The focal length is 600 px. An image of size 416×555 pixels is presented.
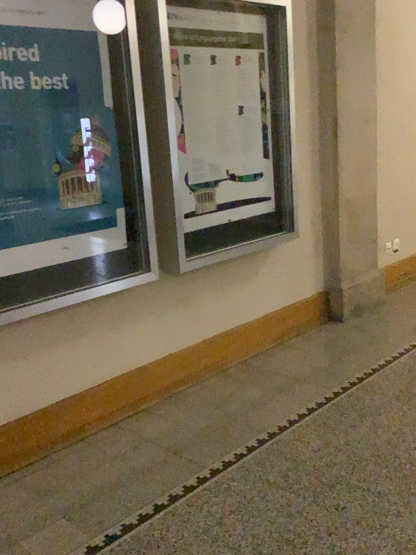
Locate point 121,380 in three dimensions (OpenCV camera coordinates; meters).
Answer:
(-0.46, 0.55, 3.26)

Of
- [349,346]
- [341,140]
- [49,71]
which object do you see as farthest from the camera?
[341,140]

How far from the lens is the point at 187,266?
11.0 feet

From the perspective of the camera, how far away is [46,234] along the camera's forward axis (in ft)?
9.07

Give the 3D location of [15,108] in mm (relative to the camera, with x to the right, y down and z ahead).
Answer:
(-829, -725, 2568)

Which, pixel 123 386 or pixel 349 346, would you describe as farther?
pixel 349 346

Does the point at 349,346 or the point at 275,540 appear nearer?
the point at 275,540

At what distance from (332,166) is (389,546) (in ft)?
9.09

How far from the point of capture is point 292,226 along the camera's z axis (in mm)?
4061

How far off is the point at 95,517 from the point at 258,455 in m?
0.78

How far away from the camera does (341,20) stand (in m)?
4.16

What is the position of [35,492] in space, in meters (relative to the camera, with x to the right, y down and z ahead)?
(-0.73, 0.91, 2.61)

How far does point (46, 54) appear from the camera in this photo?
8.67 feet

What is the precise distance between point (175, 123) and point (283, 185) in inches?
40.0

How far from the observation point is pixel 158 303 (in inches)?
135

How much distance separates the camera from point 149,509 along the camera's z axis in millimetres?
2439

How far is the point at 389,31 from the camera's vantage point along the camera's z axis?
4.82 metres

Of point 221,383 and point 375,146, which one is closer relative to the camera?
point 221,383

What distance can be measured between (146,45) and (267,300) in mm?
1852

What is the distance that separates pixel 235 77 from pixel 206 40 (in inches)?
11.8

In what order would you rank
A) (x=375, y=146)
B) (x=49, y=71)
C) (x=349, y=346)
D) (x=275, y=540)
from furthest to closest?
1. (x=375, y=146)
2. (x=349, y=346)
3. (x=49, y=71)
4. (x=275, y=540)

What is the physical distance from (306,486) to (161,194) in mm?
1580

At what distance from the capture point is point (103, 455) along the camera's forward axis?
9.40 ft
